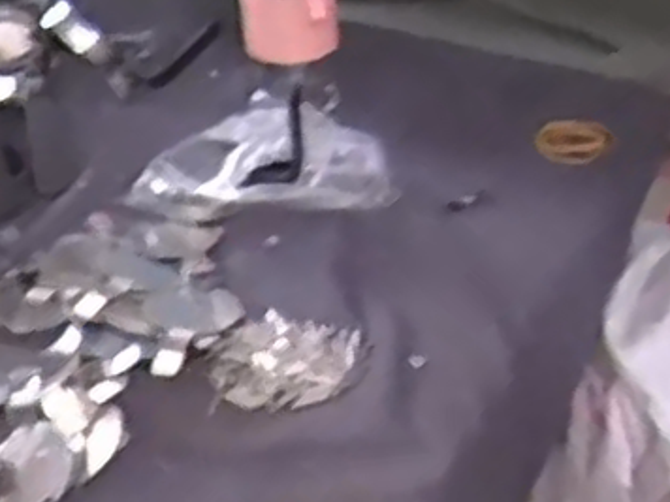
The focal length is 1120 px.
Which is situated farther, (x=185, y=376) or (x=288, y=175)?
(x=288, y=175)

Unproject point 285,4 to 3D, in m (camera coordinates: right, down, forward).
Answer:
(-0.034, -0.168, 0.767)

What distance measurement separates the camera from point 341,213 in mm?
724

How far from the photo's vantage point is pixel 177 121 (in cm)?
87.1

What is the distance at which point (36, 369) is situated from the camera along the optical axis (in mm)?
612

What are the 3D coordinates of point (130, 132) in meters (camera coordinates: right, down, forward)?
(-0.156, -0.091, 0.876)

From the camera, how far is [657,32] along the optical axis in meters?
0.81

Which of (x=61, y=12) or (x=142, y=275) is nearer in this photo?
(x=142, y=275)

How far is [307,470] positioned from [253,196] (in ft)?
0.71

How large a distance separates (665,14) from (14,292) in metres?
0.47

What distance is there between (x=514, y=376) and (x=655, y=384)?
0.20 metres

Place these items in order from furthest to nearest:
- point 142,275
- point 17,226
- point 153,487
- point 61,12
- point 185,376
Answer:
point 61,12 > point 17,226 > point 142,275 > point 185,376 > point 153,487

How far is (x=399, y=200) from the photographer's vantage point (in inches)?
28.76

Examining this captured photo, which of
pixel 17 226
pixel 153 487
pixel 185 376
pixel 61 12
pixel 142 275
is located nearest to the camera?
pixel 153 487

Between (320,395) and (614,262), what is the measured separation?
0.29 meters

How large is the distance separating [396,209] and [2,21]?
35.4cm

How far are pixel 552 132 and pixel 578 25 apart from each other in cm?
12.1

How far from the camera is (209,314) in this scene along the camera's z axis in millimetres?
683

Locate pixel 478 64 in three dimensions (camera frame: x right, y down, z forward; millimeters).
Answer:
(112, -146, 868)

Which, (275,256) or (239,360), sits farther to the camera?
(275,256)

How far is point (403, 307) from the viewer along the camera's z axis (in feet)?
2.21

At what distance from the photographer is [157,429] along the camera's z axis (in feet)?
1.94

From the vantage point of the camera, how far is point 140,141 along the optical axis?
0.88m
